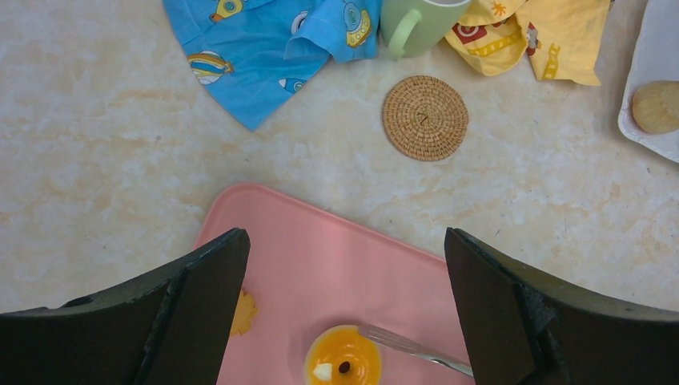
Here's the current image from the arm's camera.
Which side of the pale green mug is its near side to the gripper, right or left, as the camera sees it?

left

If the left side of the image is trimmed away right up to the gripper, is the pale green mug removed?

no

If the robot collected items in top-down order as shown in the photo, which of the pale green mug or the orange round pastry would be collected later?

the orange round pastry

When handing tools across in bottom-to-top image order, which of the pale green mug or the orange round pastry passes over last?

the pale green mug

